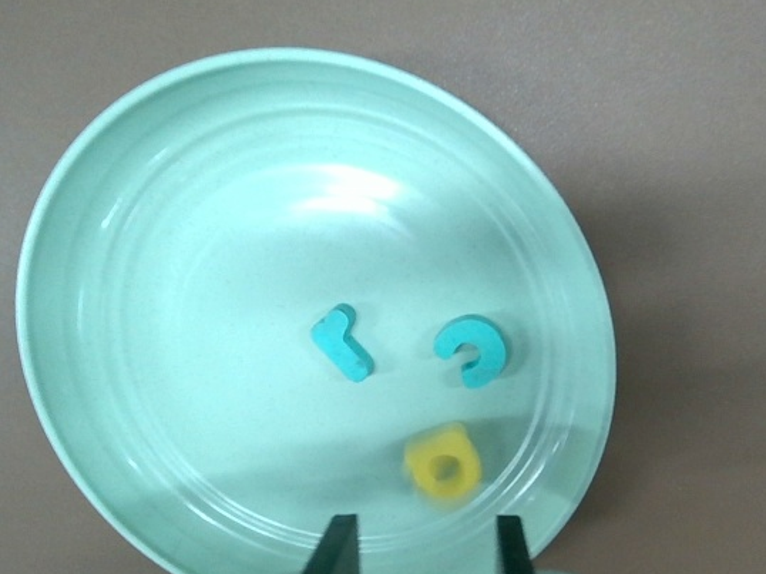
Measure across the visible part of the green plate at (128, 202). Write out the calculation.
Real size: about 19.4 cm
Edges: (18, 273), (613, 395)
Size in the image = sqrt((613 - 18)^2 + (395 - 273)^2) = 607 px
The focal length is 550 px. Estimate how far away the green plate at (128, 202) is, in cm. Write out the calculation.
Depth = focal length * real size / size in the image = 550 * 19.4 / 607 = 17.6 cm
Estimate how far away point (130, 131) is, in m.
0.17
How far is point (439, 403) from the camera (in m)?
0.20
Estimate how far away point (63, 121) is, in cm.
18.5
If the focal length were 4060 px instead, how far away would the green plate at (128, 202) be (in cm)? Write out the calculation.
Depth = focal length * real size / size in the image = 4060 * 19.4 / 607 = 129.8 cm
